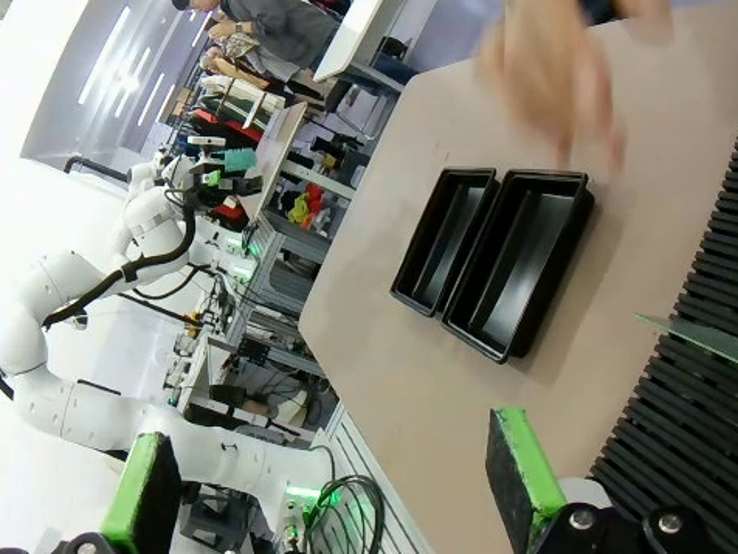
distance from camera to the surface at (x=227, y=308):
280.9 centimeters
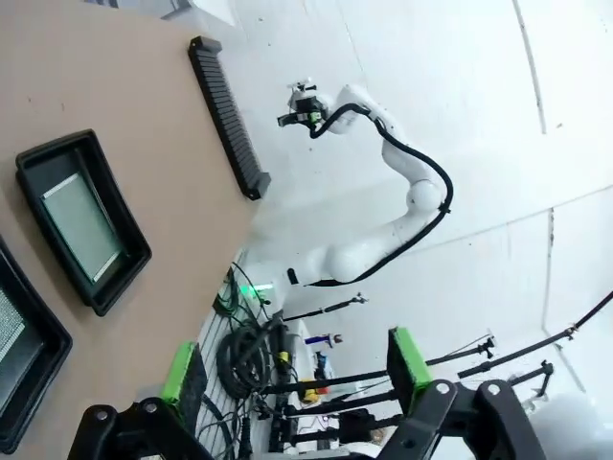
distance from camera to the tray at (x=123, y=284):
36.2 centimeters
